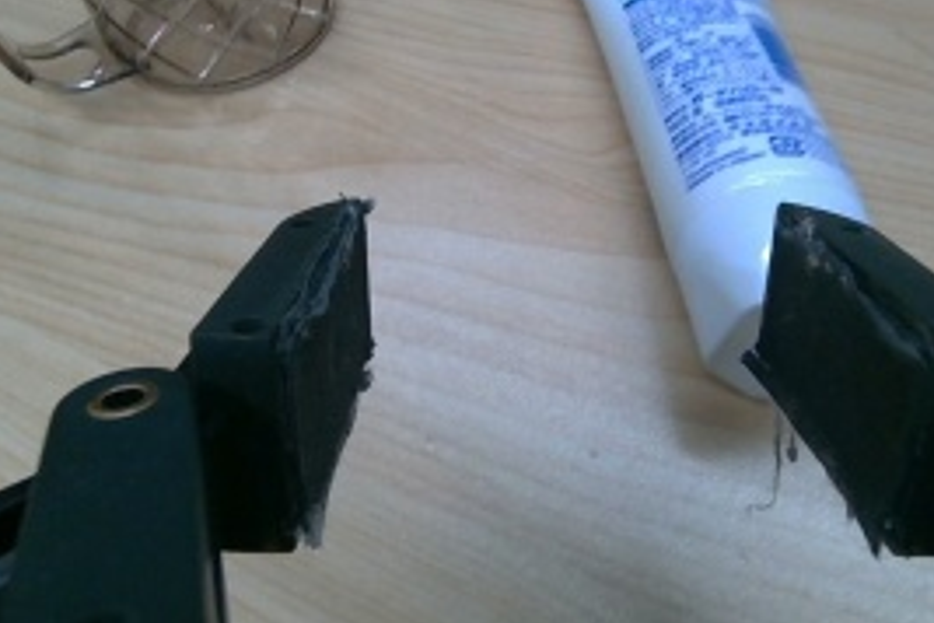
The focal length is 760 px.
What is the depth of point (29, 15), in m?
0.254
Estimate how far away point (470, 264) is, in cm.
18.3
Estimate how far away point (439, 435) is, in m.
0.158
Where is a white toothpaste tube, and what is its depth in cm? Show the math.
Position in the image: (736, 152)
Endpoints: (649, 177), (821, 117)
Apparent span = √((821 - 649)² + (177 - 117)²) = 182 px
Physical span ≈ 3.8 cm
Distance = focal length · physical span / apparent span = 760 · 3.8 / 182 = 15.9 cm
